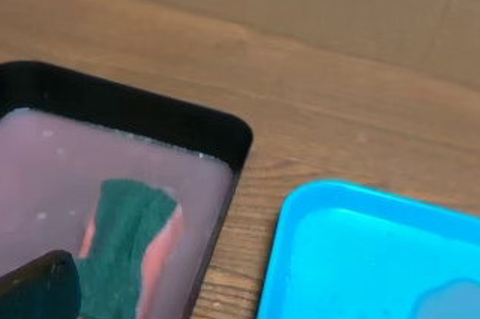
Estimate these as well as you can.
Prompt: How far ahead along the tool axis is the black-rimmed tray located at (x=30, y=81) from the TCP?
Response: 9.8in.

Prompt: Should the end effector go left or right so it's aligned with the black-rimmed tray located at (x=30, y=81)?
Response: Left.

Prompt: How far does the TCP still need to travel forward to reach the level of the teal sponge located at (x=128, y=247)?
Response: 4.7in.

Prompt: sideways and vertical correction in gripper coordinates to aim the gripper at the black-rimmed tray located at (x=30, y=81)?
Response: 8.1in left, 2.6in down.

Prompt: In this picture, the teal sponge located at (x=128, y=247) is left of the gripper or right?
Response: Left.

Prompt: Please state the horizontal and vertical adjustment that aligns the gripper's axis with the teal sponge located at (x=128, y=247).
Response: 3.8in left, 4.0in down.

